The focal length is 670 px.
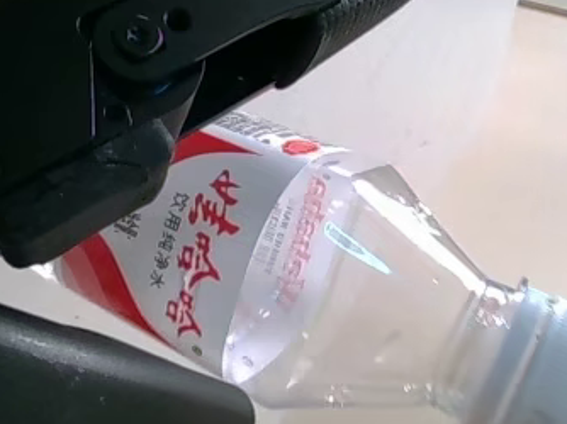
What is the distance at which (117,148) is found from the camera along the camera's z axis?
0.257 ft

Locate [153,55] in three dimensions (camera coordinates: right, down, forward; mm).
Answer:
(-16, -19, 79)

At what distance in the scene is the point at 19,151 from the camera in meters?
0.07

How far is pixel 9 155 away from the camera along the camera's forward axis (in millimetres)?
71

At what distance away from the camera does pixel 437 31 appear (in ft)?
1.90

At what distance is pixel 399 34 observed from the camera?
19.74 inches

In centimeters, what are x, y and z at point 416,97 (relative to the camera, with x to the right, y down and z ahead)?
(11.5, -10.0, 60.1)

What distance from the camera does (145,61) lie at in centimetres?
7.9

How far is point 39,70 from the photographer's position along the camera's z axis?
0.07 m

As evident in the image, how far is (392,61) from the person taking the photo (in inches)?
19.99

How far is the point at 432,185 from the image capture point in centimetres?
78.4

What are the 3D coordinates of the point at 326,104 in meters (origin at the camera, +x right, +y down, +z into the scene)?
(0.026, -0.067, 0.426)
